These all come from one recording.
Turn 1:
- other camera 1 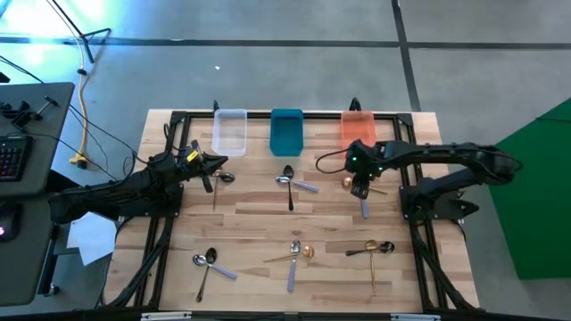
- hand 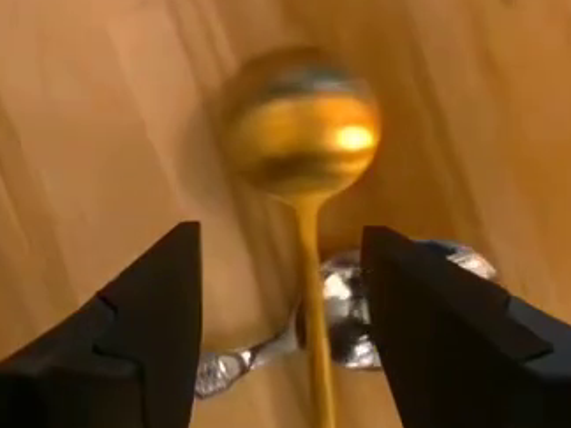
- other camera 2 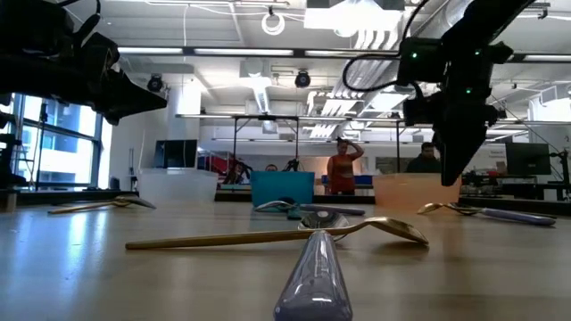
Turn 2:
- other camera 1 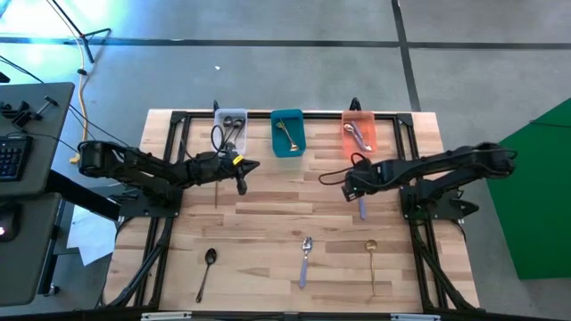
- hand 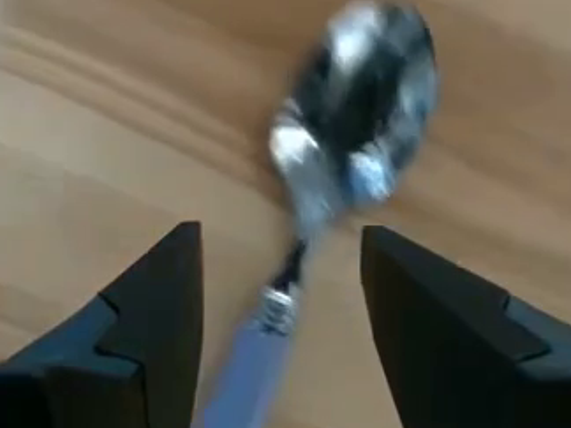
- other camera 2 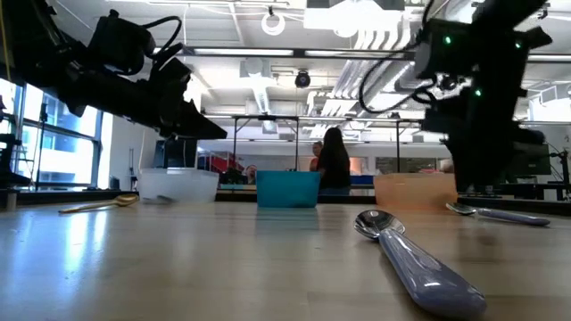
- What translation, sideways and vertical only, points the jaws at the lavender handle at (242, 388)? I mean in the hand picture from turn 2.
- 10 millimeters to the left, then 54 millimeters down
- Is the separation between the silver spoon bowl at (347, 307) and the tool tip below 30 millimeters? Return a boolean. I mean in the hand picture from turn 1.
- false
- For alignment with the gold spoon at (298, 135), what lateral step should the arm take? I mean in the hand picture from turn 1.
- 4 millimeters to the right
